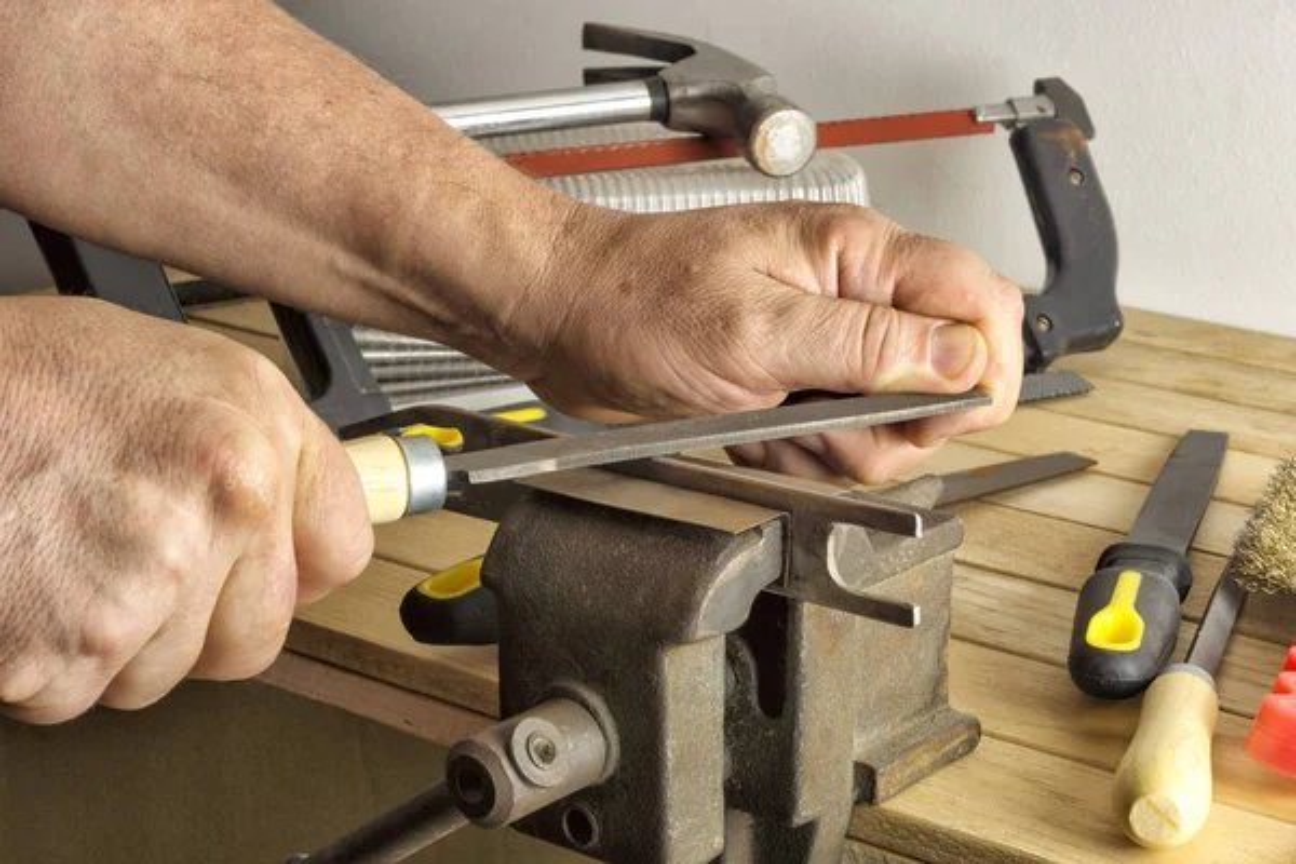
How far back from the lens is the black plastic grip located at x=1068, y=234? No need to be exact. 5 feet
